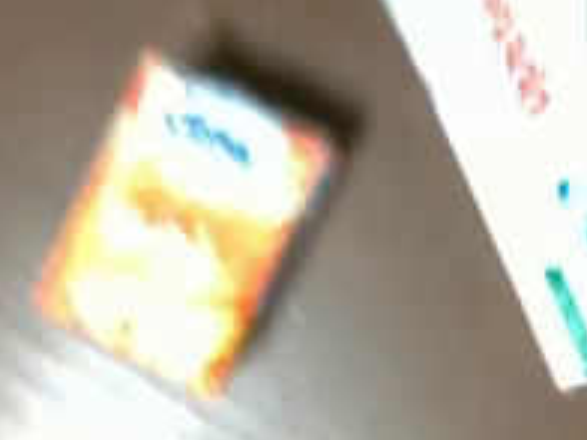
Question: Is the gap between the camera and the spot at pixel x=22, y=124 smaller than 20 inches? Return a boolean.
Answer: True

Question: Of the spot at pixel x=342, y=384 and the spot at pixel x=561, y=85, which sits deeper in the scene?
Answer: The spot at pixel x=342, y=384

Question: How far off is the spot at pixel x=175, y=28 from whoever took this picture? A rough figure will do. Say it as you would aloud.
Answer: Eleven inches

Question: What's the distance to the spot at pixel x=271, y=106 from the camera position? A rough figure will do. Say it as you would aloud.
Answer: Eleven inches

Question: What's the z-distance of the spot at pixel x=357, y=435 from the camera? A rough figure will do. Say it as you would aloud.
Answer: Eleven inches

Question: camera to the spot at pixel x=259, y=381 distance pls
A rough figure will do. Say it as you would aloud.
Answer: Eleven inches

